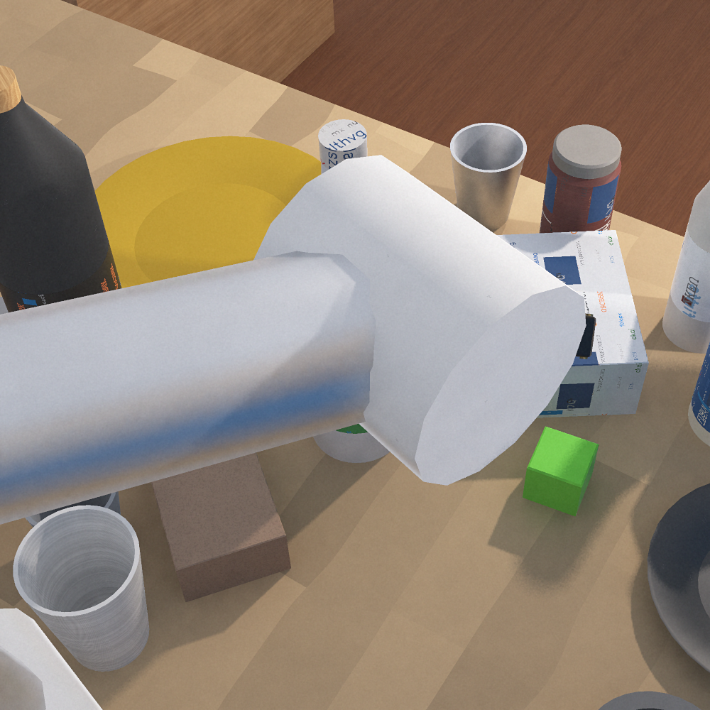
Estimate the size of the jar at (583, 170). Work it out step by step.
Physical span ≈ 9.0 cm
Opposite edges: (576, 230), (589, 125)
Span in pixels = √((589 - 576)² + (230 - 125)²) = 106 px
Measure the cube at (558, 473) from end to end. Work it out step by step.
Physical span ≈ 5.7 cm
Opposite edges: (547, 505), (572, 435)
Span in pixels = √((572 - 547)² + (505 - 435)²) = 74 px
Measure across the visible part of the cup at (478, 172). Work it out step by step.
Physical span ≈ 6.1 cm
Opposite edges: (452, 165), (517, 183)
Span in pixels = √((517 - 452)² + (183 - 165)²) = 67 px
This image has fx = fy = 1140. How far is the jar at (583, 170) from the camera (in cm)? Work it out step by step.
Distance = focal length · physical span / span in pixels = 1140 · 9.0 / 106 = 96.8 cm
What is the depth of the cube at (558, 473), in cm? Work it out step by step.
Distance = focal length · physical span / span in pixels = 1140 · 5.7 / 74 = 87.8 cm
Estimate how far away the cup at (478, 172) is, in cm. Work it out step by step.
Distance = focal length · physical span / span in pixels = 1140 · 6.1 / 67 = 103.8 cm
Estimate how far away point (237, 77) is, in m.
1.24
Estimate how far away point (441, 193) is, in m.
1.10
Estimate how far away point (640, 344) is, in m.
0.89
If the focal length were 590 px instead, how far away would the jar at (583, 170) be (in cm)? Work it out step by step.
Distance = focal length · physical span / span in pixels = 590 · 9.0 / 106 = 50.1 cm
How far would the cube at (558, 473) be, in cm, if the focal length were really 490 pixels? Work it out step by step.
Distance = focal length · physical span / span in pixels = 490 · 5.7 / 74 = 37.7 cm
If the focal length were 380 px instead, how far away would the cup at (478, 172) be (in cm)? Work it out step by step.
Distance = focal length · physical span / span in pixels = 380 · 6.1 / 67 = 34.6 cm
